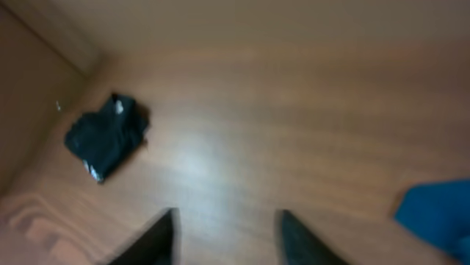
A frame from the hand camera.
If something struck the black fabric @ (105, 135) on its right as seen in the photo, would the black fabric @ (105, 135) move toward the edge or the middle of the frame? the edge
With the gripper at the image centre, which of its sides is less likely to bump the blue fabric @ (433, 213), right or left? left
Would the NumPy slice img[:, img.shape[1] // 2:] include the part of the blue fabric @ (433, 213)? yes
